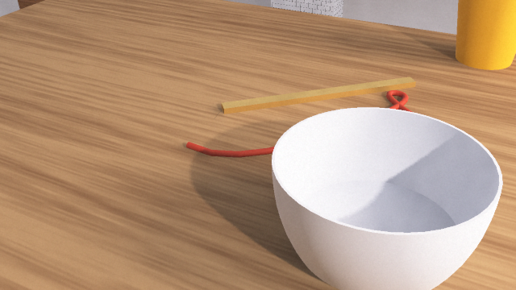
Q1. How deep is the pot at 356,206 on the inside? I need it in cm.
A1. 5.5

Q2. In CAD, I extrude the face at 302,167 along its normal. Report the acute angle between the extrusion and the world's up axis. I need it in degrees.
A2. 76

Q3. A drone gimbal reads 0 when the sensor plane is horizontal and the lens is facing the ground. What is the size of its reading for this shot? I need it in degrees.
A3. 58

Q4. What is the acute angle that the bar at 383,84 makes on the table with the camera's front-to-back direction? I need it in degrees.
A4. 76

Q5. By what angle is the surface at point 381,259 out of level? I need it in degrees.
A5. 83

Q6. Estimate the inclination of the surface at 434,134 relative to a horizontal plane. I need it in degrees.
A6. 87

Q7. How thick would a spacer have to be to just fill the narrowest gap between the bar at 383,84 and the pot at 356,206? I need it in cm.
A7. 13.5

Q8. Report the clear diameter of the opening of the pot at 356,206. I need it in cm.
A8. 13.0

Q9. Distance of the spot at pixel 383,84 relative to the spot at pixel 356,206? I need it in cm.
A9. 20.4

